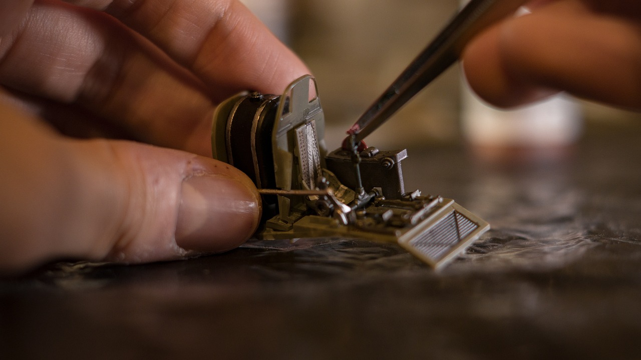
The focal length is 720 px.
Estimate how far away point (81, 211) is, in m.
0.10
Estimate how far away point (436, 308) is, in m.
0.10
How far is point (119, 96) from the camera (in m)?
0.15
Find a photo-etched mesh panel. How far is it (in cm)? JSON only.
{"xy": [443, 235], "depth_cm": 11.0}
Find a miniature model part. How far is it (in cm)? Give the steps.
Location: (332, 179)
Opposite edges: (215, 118), (463, 249)
Apparent size = √((463 − 215)² + (249 − 118)²) = 280 px
True size ≈ 4.7 cm
Distance = focal length × true size / apparent size = 720 × 4.7 / 280 = 12.1 cm
